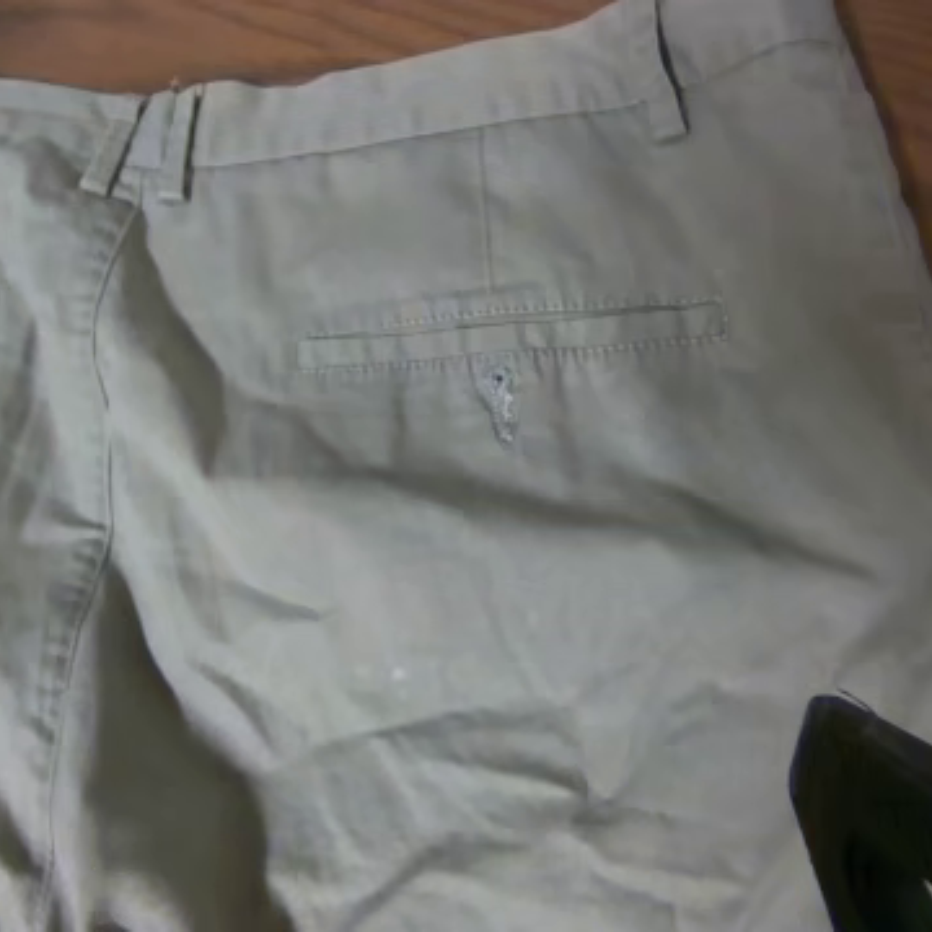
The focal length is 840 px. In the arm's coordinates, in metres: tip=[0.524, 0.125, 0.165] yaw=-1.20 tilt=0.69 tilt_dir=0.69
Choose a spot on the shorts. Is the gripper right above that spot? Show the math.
Shorts: at (337, 436)
Going straight down, the gripper lands at: (516, 694)
Offset right in the picture ~ -0.057 m
Offset up in the picture ~ 0.083 m
Picture right, in the arm's axes = (cos(yaw), sin(yaw)) = (cos(-1.20), sin(-1.20)) = (0.362, -0.932)
Picture up, in the arm's axes = (-sin(yaw), cos(yaw)) = (0.932, 0.362)
Move = offset right * picture right + offset up * picture up = -0.057 * (0.362, -0.932) + 0.083 * (0.932, 0.362) = (0.057, 0.083) m
Goal = tip + move = (0.524, 0.125) + (0.057, 0.083) = (0.581, 0.208) m
Distance to move = sqrt(0.057**2 + 0.083**2) = 0.101 m
Lined up (within 0.02 m)? 0.101 >= 0.02, so no
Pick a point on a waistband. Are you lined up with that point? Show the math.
Waistband: at (591, 66)
Going straight down, the gripper lands at: (516, 694)
Offset right in the picture ~ 0.033 m
Offset up in the picture ~ 0.205 m
Picture right, in the arm's axes = (cos(yaw), sin(yaw)) = (cos(-1.20), sin(-1.20)) = (0.362, -0.932)
Picture up, in the arm's axes = (-sin(yaw), cos(yaw)) = (0.932, 0.362)
Move = offset right * picture right + offset up * picture up = 0.033 * (0.362, -0.932) + 0.205 * (0.932, 0.362) = (0.203, 0.043) m
Goal = tip + move = (0.524, 0.125) + (0.203, 0.043) = (0.727, 0.168) m
Distance to move = sqrt(0.203**2 + 0.043**2) = 0.208 m
Lined up (within 0.02 m)? 0.208 >= 0.02, so no
